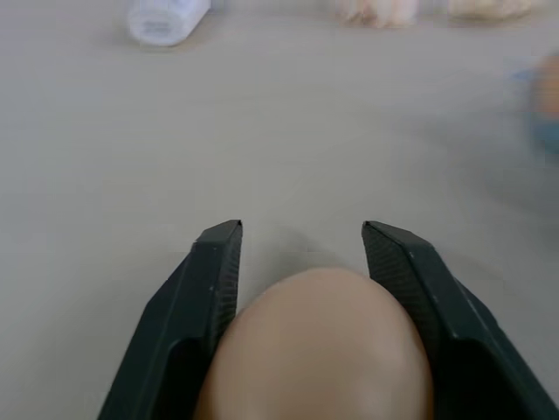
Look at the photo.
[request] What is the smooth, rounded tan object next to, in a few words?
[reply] It is between the two dark jaws of the gripper.
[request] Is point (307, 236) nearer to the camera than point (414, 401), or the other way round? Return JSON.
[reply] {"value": "point (414, 401)"}
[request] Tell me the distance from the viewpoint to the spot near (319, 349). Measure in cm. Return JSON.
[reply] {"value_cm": 6.0}
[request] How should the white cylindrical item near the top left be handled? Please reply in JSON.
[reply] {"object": "white cylindrical item", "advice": "Grip it gently around its sides and keep it from rolling away."}
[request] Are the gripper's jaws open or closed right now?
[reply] The jaws are partly open, with a clear gap between their tips.
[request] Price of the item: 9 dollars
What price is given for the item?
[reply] The item's price is given as 9 dollars.
